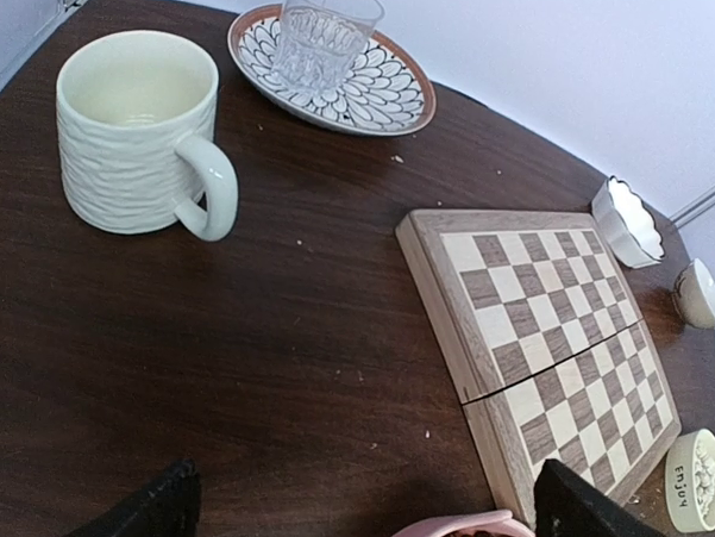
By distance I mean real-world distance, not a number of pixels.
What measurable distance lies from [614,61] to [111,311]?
0.65 m

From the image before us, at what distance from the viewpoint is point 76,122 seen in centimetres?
15.1

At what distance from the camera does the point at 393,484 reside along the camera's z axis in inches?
8.42

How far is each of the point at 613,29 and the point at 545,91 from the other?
141mm

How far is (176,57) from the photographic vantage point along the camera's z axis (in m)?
0.20

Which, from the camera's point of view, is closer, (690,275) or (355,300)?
(355,300)

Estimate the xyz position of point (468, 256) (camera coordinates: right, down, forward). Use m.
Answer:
(0.084, -0.009, 0.295)

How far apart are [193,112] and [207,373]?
13.7 cm

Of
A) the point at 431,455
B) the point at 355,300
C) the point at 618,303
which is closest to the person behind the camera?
the point at 431,455

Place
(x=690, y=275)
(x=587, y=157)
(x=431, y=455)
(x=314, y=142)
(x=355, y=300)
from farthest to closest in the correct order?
(x=587, y=157) → (x=690, y=275) → (x=314, y=142) → (x=355, y=300) → (x=431, y=455)

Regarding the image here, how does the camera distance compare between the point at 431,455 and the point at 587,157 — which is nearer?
the point at 431,455

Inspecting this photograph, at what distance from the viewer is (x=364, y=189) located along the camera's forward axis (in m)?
0.32

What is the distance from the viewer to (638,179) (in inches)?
25.24

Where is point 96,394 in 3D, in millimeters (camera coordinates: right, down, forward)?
(-136, 65, 172)

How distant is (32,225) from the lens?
0.634 ft

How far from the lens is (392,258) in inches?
11.66

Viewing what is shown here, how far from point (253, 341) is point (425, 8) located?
0.43 m

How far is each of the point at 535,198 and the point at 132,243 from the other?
412mm

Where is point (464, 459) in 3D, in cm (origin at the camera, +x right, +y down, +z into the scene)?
(7.1, 12.7, 24.0)

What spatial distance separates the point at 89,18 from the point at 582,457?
60.2 centimetres

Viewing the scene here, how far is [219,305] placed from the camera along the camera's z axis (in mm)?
226

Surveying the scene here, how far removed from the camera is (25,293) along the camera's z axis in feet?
0.57
